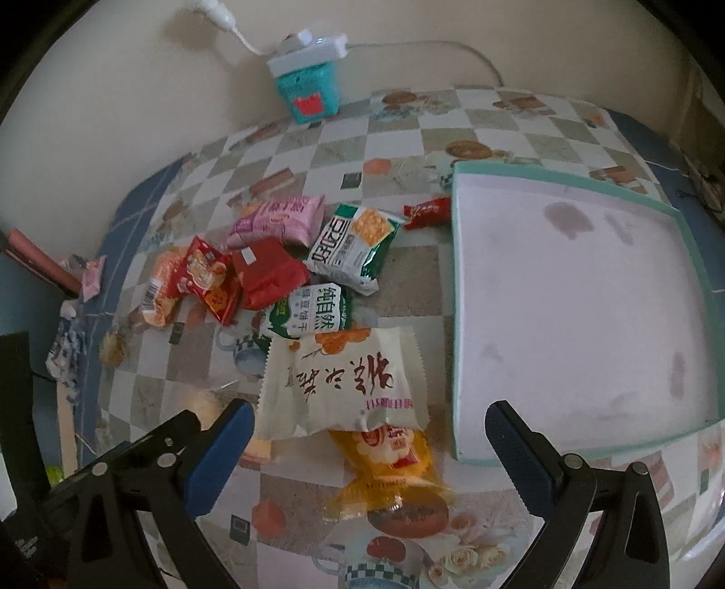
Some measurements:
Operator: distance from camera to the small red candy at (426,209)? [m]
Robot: approximately 0.211 m
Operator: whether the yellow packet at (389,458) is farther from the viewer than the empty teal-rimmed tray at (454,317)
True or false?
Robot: false
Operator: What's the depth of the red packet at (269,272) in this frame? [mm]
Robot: approximately 180 mm
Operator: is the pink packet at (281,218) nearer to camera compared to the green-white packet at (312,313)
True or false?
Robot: false
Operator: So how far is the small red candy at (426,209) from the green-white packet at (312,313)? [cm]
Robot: approximately 12.3 cm
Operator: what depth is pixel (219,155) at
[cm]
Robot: approximately 37.5 cm
